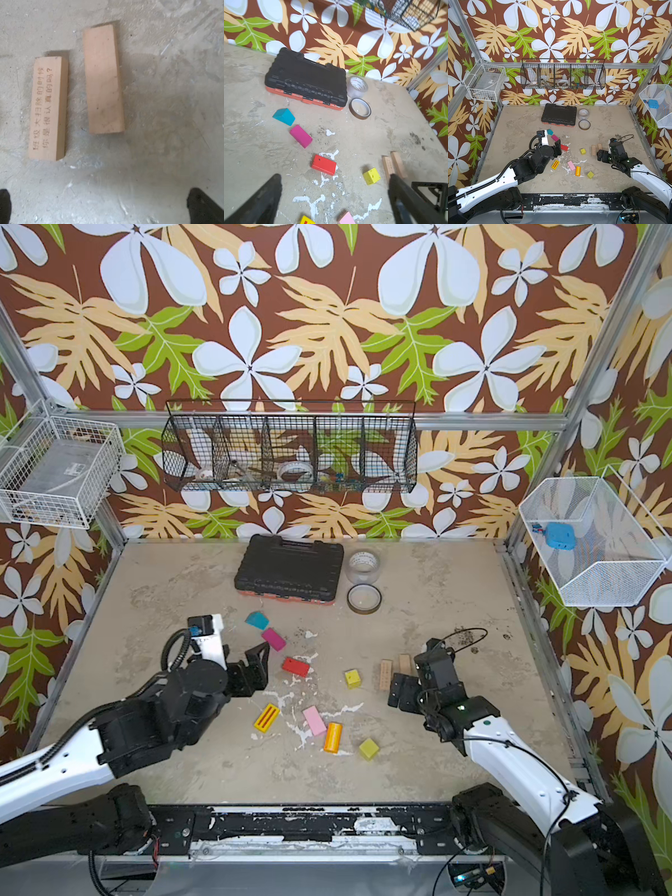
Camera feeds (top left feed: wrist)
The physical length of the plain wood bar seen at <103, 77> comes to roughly 3.0 inches.
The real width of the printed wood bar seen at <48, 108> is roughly 1.1 inches.
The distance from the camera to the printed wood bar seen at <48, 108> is 5.8 inches.
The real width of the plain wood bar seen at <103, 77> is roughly 1.0 inches.
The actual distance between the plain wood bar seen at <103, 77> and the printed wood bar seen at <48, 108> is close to 1.9 inches.
